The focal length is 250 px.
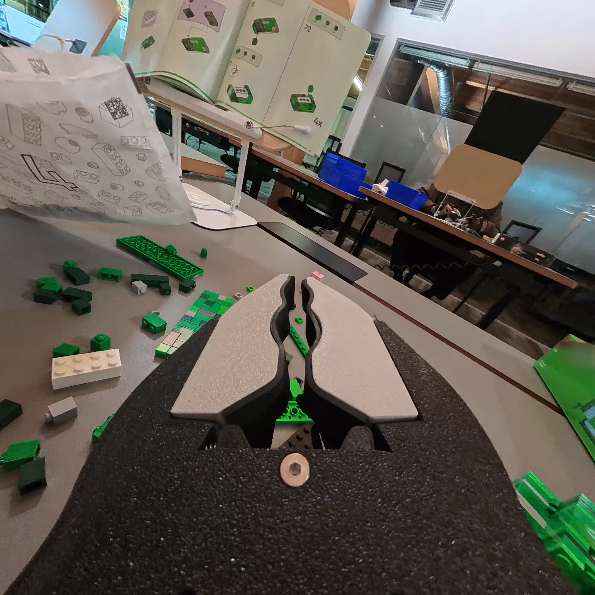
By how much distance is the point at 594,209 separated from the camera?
2593 millimetres

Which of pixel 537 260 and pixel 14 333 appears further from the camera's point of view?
pixel 537 260

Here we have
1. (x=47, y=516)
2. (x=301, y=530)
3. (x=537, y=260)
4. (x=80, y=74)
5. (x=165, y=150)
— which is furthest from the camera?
(x=537, y=260)

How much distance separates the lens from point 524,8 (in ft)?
8.082

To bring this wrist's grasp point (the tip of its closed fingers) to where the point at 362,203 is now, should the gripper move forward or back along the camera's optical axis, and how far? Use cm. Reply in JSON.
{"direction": "forward", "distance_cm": 160.9}

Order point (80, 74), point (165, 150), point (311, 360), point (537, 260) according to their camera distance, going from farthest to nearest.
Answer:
1. point (537, 260)
2. point (165, 150)
3. point (80, 74)
4. point (311, 360)

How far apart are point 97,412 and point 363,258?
3386 millimetres

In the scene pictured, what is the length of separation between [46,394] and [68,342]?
0.041 meters

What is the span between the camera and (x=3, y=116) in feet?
0.531

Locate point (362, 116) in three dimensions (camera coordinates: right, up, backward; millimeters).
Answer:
(891, 2491, -3427)

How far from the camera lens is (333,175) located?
5.821ft

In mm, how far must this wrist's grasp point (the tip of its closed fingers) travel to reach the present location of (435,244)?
1597

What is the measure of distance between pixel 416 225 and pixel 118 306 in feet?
5.680

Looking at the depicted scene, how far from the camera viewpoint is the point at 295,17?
36.1 centimetres

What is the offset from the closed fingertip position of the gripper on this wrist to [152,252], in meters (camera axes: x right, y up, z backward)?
(-0.168, 0.043, -0.146)

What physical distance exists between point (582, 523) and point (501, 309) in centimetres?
193.4

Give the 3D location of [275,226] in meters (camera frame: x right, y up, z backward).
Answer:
(-0.050, 0.165, -0.582)

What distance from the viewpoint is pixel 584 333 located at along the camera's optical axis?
289.8cm

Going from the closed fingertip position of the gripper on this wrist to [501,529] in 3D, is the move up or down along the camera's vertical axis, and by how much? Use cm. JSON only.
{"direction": "down", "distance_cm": 5.2}

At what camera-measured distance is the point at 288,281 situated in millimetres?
119

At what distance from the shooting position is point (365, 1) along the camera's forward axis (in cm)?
309.8

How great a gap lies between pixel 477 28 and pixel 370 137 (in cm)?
139.0

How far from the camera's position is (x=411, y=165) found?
3396 millimetres

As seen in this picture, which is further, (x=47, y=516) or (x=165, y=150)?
(x=165, y=150)

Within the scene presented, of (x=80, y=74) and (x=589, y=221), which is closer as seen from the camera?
(x=80, y=74)

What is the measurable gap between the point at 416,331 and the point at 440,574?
1.267 feet

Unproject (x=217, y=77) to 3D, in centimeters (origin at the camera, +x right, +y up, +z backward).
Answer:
(-12.6, 34.8, -39.4)
